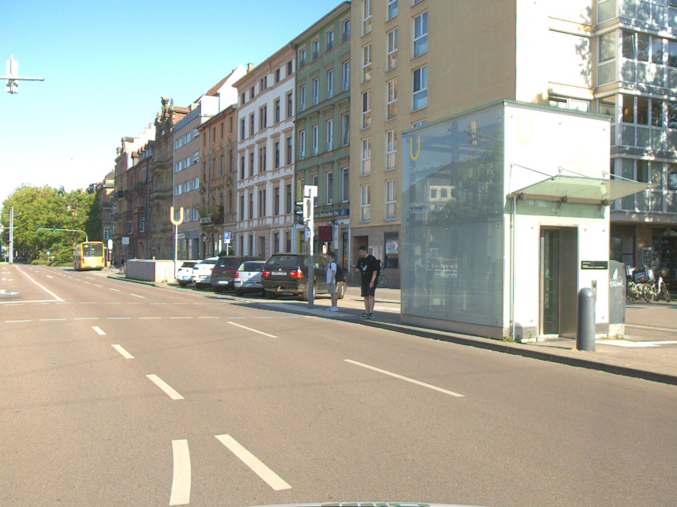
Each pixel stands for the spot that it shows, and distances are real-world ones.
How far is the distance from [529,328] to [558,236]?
2183 millimetres

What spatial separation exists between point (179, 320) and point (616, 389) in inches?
399

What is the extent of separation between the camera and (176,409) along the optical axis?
6934 millimetres

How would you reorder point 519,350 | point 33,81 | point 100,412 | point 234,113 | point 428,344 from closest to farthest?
point 100,412 → point 519,350 → point 428,344 → point 33,81 → point 234,113

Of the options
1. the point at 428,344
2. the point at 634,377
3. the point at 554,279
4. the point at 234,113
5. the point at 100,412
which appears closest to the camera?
the point at 100,412

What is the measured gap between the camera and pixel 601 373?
9.51 m

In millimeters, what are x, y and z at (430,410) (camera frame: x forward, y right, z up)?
(6975, 938, -1532)

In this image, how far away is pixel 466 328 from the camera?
13495 millimetres

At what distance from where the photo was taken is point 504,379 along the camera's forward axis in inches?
351

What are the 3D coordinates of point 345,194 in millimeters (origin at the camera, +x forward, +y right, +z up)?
(44627, 430, 3694)

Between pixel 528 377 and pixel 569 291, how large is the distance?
4.99 meters

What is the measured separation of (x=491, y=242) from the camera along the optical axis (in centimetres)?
1282

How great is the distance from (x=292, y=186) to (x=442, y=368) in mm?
42889

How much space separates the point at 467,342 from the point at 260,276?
16092 mm

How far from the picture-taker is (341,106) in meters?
44.5

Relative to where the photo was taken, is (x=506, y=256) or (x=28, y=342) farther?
(x=506, y=256)

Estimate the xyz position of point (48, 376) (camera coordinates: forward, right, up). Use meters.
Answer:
(8.66, -3.68, -1.48)

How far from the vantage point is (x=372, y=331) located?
14573 millimetres

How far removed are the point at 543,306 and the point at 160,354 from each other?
7.54 m

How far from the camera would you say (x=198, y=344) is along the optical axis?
1166cm

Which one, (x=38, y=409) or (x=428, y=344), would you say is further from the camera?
(x=428, y=344)

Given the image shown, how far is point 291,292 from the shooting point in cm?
2590

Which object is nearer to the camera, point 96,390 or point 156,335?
point 96,390
